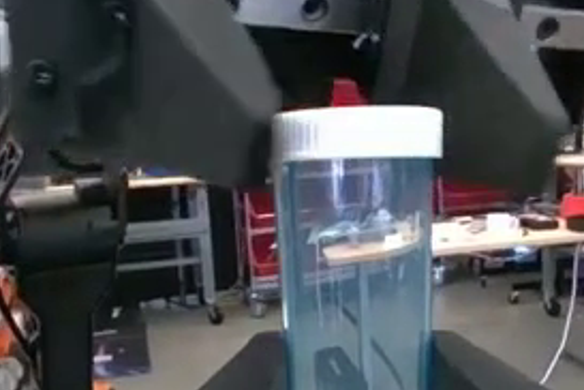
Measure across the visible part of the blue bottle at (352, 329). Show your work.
Real size ≈ 2.1 cm
Opposite edges: (283, 329), (431, 331)
Size in the image = √((431 − 283)² + (331 − 329)²) = 148 px
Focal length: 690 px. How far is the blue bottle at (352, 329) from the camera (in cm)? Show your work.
Distance = focal length × real size ÷ size in the image = 690 × 2.1 ÷ 148 = 9.8 cm
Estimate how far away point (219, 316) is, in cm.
446.4
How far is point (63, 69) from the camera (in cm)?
14.1
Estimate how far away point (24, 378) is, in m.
3.13
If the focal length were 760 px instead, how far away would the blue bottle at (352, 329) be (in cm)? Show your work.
Distance = focal length × real size ÷ size in the image = 760 × 2.1 ÷ 148 = 10.8 cm
